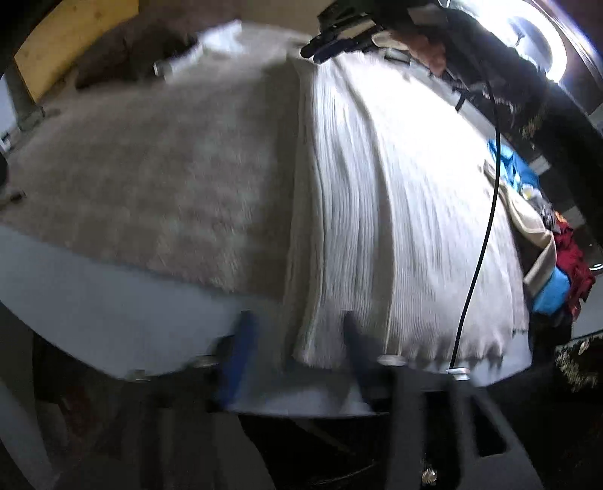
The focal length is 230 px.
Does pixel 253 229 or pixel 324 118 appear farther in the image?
pixel 324 118

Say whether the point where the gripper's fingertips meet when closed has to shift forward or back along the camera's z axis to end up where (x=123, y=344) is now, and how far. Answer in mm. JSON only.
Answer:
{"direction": "back", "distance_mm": 33}

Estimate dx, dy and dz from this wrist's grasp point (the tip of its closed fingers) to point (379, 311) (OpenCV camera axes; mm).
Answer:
(53, 4, 15)

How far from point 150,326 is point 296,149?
16.1 centimetres

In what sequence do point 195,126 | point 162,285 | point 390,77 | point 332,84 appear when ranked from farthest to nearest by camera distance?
point 390,77
point 332,84
point 195,126
point 162,285

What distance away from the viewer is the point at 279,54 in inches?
8.69

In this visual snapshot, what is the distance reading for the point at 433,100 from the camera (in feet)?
1.04

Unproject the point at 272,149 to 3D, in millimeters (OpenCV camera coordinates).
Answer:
(-21, -79, 164)

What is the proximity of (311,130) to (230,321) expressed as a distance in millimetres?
157

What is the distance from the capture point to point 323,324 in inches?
5.18

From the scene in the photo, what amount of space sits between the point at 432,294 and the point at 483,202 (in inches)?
8.00

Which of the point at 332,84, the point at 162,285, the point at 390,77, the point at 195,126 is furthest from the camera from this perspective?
the point at 390,77

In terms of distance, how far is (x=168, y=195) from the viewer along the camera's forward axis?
0.13m

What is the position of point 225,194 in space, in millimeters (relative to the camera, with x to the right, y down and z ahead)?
(-49, -38, 142)

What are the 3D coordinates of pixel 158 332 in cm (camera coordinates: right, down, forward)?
(-7.9, 4.4, 10.7)

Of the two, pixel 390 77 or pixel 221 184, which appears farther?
pixel 390 77

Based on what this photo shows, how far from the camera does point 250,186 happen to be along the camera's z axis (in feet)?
0.49

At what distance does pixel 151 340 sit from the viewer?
104 mm

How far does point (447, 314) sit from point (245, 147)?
0.697ft

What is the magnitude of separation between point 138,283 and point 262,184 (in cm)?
10.3

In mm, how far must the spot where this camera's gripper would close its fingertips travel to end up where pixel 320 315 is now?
13

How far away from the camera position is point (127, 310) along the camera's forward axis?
0.343 feet

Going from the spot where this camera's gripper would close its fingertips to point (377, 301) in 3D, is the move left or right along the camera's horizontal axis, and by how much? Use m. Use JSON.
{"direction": "right", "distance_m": 0.052}

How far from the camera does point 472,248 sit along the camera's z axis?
0.20m

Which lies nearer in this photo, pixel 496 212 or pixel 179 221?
pixel 179 221

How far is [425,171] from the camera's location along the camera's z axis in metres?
0.21

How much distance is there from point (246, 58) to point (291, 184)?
0.645 ft
